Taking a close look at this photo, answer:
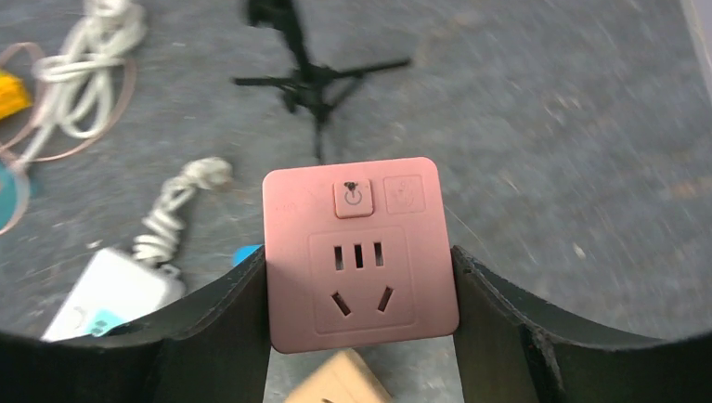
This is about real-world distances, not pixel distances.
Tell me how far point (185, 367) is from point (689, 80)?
0.498 metres

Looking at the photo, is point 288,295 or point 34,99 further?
point 34,99

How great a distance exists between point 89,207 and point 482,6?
45.8 cm

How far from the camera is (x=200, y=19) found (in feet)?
1.529

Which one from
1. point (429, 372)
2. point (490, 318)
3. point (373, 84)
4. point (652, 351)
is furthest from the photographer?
point (373, 84)

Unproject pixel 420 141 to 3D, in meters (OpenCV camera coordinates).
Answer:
(0.063, -0.058, 0.391)

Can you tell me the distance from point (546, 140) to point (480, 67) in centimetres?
10.1

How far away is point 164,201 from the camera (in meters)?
0.375

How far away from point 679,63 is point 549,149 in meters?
0.166

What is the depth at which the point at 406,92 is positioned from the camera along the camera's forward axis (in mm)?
409

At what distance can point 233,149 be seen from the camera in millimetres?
409

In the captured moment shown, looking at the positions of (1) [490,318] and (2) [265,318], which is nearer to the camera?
(1) [490,318]

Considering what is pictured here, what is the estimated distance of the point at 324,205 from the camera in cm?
12.9

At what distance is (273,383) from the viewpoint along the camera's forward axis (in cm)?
33.6

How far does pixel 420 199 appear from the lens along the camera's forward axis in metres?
0.131

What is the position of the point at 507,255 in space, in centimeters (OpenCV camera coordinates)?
(13.4, 4.8, 34.9)

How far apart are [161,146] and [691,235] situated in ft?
1.665

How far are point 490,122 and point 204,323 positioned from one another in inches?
14.32

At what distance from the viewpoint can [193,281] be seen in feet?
1.216

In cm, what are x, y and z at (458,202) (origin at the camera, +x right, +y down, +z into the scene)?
(9.5, 0.1, 36.8)

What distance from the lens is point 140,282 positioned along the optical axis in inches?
13.50

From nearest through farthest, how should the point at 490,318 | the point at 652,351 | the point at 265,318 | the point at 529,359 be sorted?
the point at 652,351 < the point at 529,359 < the point at 490,318 < the point at 265,318

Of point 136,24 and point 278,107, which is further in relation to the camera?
point 136,24
